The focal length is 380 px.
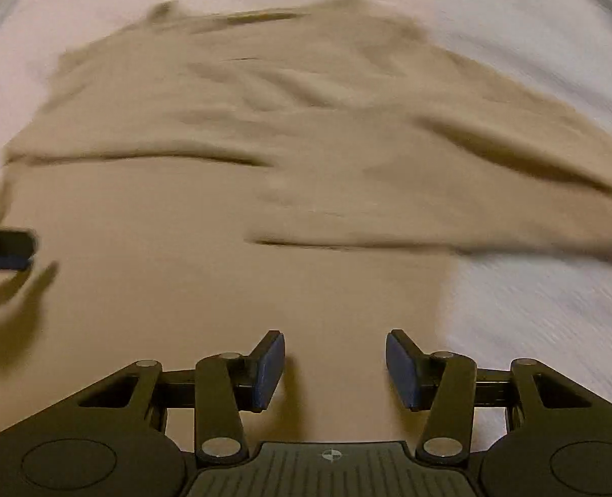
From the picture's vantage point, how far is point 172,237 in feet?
0.73

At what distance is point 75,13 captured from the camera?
1.319 ft

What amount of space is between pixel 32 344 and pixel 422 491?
27.0 cm

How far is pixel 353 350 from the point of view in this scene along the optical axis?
0.18 metres

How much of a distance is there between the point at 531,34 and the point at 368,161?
0.22m

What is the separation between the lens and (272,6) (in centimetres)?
31.1

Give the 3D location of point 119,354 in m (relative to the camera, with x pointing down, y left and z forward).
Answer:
(0.062, 0.111, 0.197)

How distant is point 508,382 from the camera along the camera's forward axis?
0.08m

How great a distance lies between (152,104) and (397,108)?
19.1cm

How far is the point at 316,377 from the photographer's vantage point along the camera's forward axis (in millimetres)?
179

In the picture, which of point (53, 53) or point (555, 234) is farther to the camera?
point (53, 53)

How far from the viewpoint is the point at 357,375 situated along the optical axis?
0.18 m

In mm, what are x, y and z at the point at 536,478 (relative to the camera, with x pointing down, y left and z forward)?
(36, -35, 42)

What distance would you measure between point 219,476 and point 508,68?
0.32 m

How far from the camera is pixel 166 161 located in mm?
246

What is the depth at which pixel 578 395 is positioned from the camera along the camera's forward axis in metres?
0.06

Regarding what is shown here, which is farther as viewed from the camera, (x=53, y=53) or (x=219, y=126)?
(x=53, y=53)

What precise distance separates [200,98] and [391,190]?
163mm

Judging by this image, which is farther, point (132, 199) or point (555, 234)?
point (132, 199)

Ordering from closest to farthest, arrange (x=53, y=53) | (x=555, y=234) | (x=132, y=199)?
(x=555, y=234), (x=132, y=199), (x=53, y=53)

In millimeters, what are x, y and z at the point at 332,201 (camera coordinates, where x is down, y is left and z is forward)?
(-27, -15, 214)

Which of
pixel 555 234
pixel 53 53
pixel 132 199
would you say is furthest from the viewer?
pixel 53 53

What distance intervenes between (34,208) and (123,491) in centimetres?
29.9
